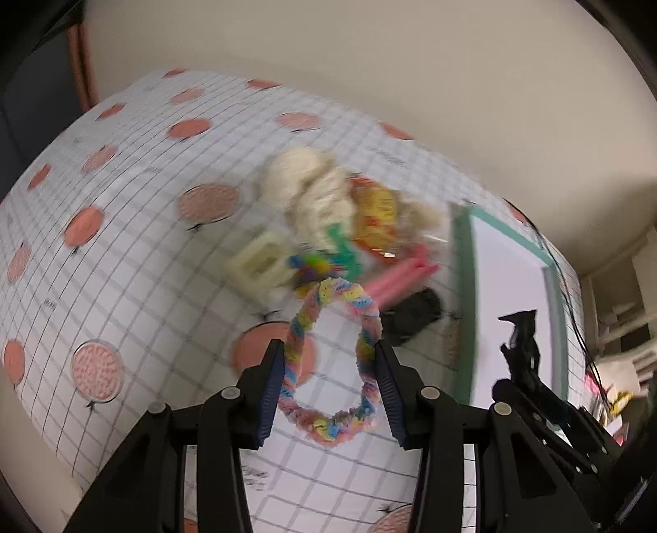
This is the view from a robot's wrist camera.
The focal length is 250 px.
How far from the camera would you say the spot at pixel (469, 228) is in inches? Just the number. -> 11.3
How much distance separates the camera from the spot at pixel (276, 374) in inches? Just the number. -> 3.8
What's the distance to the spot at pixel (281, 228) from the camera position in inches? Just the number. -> 9.9
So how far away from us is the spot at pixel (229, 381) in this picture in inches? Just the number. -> 7.1
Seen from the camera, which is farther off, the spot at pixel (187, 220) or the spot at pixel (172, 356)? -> spot at pixel (187, 220)
